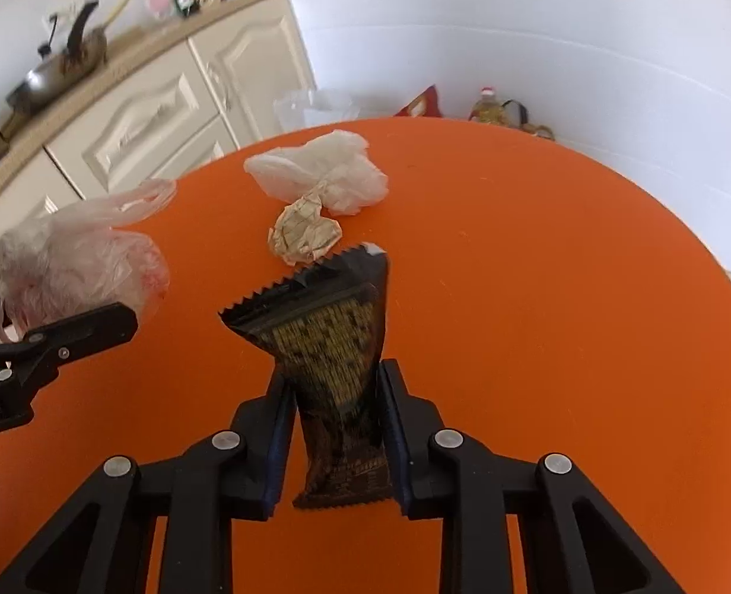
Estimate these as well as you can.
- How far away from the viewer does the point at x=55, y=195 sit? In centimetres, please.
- 44.5 cm.
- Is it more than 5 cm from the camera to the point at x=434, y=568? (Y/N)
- Y.
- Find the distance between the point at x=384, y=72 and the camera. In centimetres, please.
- 87.7 cm.
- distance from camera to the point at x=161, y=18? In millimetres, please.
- 739 mm.
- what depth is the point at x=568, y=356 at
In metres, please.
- 0.140 m.
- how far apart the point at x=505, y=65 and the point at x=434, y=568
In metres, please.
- 0.959 m.
